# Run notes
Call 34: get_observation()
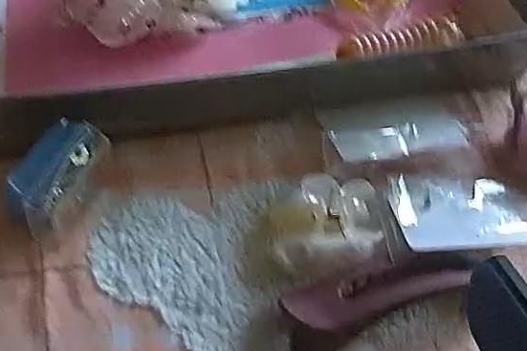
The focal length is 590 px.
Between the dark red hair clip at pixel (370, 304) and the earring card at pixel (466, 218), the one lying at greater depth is the earring card.
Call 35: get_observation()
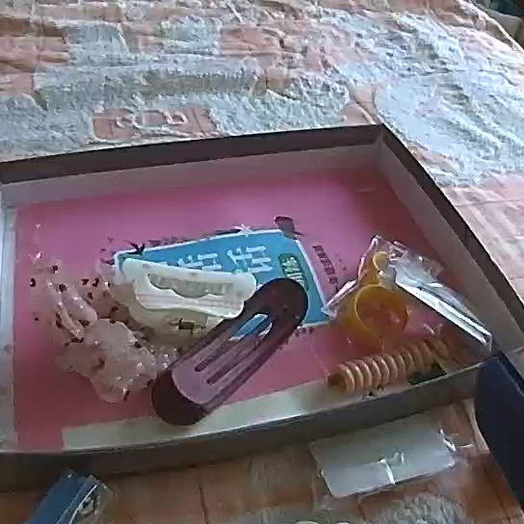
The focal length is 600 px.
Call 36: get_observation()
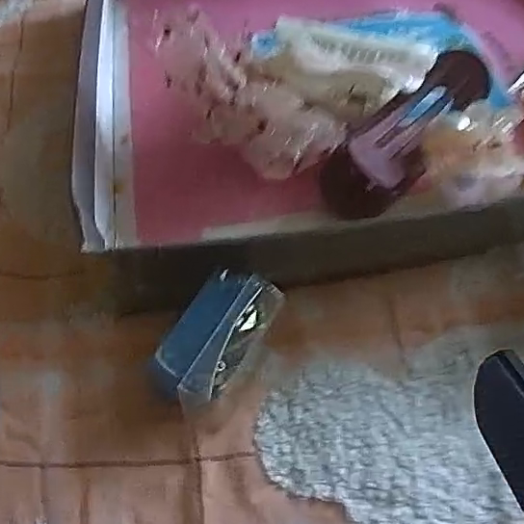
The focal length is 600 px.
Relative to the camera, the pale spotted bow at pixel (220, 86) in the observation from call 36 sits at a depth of 220 millimetres.
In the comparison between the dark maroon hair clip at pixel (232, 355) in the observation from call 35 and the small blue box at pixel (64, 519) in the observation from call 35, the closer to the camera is the small blue box.
